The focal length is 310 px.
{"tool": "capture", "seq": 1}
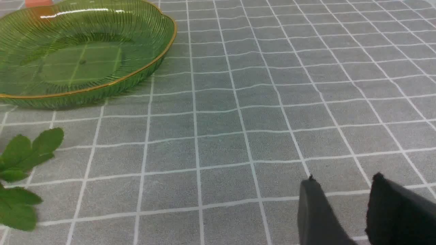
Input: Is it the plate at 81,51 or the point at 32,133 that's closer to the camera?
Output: That's the point at 32,133.
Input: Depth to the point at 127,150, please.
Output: About 29 centimeters.
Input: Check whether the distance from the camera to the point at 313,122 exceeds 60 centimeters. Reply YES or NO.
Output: NO.
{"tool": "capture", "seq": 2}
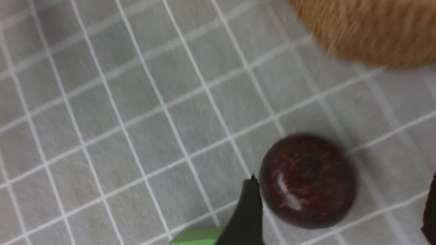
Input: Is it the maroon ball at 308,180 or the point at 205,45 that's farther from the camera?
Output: The point at 205,45 is the more distant one.
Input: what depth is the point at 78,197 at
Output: About 28 centimeters.
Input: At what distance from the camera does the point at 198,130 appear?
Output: The depth is 26 centimeters.
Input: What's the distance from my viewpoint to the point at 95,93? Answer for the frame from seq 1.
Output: The point at 95,93 sits about 33 centimeters away.
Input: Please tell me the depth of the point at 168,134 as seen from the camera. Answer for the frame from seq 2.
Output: Around 27 centimeters.
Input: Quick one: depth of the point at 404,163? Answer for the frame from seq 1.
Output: Somewhere near 27 centimeters.
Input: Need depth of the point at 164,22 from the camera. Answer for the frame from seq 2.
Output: It's roughly 28 centimeters from the lens.
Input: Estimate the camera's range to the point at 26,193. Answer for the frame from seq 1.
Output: 26 centimeters, roughly.
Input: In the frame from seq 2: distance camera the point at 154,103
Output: Somewhere near 27 centimeters.
